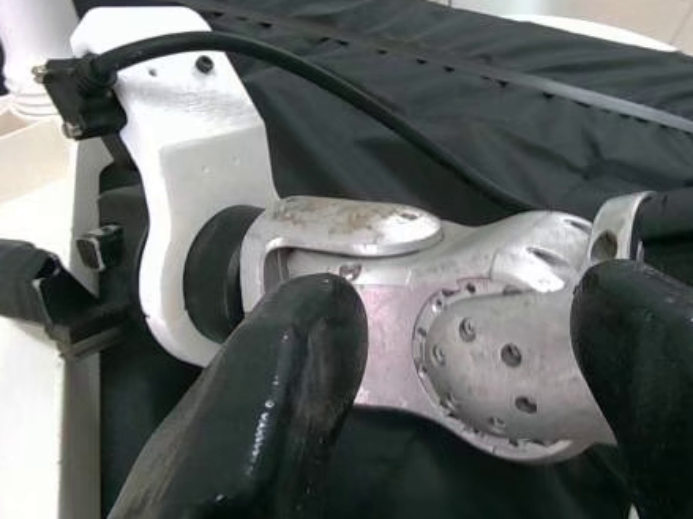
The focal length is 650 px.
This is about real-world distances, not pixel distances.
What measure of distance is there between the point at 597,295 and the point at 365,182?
253 millimetres

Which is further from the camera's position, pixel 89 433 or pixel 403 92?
pixel 403 92

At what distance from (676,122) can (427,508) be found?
29.9cm

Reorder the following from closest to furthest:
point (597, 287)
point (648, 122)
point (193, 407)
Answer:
point (193, 407) < point (597, 287) < point (648, 122)

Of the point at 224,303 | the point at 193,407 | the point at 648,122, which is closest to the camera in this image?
the point at 193,407

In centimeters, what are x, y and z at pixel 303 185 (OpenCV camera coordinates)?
(-2.2, -3.9, 33.8)

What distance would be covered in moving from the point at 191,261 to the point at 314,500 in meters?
0.136

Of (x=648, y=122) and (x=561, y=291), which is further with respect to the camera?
(x=648, y=122)

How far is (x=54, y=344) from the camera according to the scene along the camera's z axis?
0.253 m

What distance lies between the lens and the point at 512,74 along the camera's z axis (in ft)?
1.444

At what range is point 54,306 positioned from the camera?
8.90 inches

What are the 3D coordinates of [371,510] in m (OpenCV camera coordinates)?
(0.008, 0.082, 0.215)

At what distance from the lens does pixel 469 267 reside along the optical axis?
157 millimetres

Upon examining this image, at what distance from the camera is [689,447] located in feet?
0.216

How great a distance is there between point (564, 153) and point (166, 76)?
247 millimetres

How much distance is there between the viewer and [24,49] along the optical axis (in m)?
0.358

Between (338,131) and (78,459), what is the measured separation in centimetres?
22.9

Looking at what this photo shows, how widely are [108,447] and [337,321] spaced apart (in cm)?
17.6

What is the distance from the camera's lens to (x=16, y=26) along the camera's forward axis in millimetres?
353

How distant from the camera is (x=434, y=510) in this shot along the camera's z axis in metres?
0.214

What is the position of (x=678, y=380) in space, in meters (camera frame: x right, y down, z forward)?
(0.036, 0.013, 0.068)

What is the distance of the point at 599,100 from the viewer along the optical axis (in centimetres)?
40.8

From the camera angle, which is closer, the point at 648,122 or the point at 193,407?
the point at 193,407
